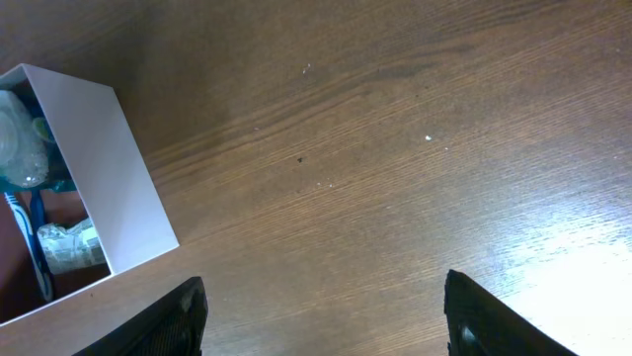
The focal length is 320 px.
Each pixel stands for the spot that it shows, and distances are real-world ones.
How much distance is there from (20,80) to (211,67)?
0.160m

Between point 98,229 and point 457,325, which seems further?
point 98,229

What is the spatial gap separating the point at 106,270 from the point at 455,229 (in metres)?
0.380

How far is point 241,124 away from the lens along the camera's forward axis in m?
0.328

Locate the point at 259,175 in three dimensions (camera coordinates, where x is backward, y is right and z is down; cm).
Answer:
(-32.7, -5.5, -0.1)

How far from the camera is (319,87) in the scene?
31.1 cm

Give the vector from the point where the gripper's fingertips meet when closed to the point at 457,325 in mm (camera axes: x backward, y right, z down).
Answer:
(9, 39, 5)

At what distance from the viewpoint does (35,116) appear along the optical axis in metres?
0.268

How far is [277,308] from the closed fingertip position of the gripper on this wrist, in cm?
26.1

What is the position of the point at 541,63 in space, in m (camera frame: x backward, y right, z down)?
(-0.275, 0.198, -0.098)

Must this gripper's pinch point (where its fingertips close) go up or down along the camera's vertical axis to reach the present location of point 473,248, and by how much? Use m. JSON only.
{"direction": "down", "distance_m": 0.031}

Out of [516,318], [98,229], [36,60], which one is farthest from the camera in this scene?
[36,60]

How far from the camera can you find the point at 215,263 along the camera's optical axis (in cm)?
34.2

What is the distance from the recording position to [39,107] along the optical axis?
27.5 centimetres

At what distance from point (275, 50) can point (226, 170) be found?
13.0cm

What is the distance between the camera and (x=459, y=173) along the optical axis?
293 mm

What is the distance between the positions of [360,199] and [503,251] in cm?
13.7

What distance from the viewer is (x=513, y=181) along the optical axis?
28.5 cm

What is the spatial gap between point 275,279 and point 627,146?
0.337 m

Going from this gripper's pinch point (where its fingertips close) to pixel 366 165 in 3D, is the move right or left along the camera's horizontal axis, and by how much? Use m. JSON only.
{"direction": "right", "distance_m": 0.052}

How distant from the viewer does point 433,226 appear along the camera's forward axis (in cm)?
30.0

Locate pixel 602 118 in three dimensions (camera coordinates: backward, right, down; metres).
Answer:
(-0.269, 0.246, -0.050)

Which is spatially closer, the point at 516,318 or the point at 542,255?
the point at 516,318

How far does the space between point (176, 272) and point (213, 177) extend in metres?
0.115

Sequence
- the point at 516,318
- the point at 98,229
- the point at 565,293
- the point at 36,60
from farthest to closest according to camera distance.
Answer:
the point at 36,60, the point at 565,293, the point at 98,229, the point at 516,318

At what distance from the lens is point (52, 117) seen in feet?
0.873

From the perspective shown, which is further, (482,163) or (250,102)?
(250,102)
